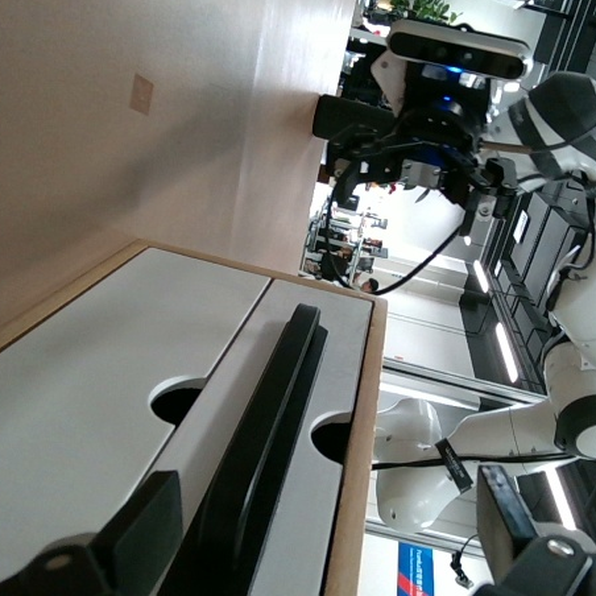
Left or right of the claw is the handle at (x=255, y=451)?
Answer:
left
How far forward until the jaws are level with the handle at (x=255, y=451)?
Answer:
0.028 m
